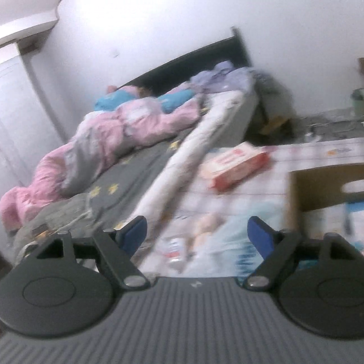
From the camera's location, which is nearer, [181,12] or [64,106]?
[181,12]

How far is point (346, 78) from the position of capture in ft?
3.746

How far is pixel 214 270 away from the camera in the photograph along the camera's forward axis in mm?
259

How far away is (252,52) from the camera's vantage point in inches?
58.11

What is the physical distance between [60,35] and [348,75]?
396.7 cm

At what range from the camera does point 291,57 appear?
1318 millimetres

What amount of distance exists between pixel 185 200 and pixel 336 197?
0.404 meters

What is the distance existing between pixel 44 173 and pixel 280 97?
1.903 meters

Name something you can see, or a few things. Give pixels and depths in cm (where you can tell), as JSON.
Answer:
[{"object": "pink quilt", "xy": [115, 131], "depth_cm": 116.7}, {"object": "box", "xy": [322, 184], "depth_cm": 30.4}, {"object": "bed", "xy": [126, 167]}]

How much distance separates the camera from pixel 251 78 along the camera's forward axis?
133.5cm

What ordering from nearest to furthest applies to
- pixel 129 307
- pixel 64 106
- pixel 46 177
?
pixel 129 307
pixel 46 177
pixel 64 106

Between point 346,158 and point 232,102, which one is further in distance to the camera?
point 232,102

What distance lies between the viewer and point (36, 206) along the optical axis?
2.938 feet

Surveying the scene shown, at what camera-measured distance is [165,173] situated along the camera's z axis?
2.200ft

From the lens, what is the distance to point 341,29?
911 mm

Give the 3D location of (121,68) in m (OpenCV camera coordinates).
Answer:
(-0.803, -1.432, 2.307)

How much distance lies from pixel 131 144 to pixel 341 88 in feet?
5.598

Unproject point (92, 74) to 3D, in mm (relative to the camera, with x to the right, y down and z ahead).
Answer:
(-1374, -1580, 2621)
